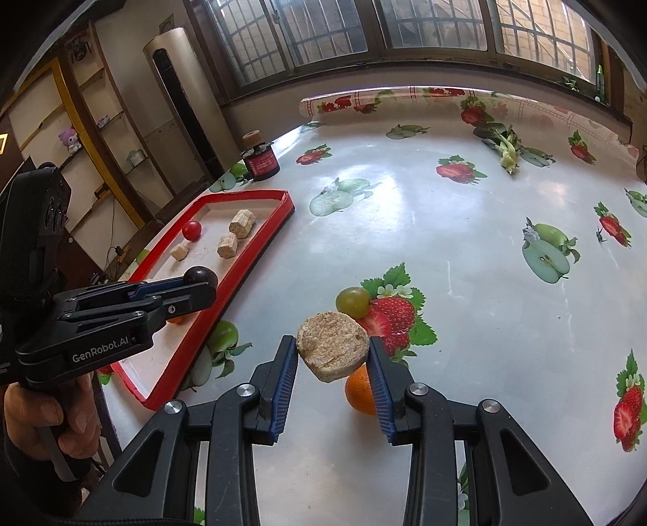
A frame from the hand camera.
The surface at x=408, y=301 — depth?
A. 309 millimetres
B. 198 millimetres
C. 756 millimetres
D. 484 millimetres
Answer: B
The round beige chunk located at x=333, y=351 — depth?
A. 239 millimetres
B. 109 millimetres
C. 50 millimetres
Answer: B
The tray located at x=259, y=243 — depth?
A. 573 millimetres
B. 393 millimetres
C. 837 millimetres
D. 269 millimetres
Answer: D
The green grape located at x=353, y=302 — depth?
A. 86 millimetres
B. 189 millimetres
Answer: B
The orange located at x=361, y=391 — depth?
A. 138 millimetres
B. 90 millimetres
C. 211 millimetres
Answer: A
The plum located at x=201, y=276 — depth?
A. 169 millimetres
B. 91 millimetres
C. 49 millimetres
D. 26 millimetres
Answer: A
